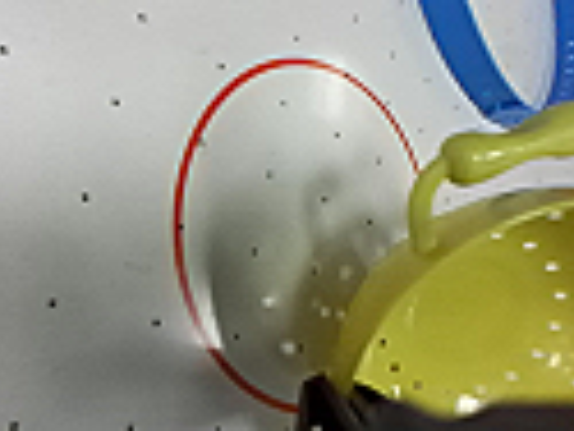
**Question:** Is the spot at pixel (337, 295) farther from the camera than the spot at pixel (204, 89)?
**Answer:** yep

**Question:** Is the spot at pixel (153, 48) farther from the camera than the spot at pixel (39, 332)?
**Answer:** yep

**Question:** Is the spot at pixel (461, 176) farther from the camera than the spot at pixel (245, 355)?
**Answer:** nope

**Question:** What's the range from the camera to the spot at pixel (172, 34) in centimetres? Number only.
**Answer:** 12.7

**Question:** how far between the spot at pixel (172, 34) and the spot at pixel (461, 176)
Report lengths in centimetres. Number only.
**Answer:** 9.6

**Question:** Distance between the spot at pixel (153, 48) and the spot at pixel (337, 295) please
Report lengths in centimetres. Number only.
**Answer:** 10.9

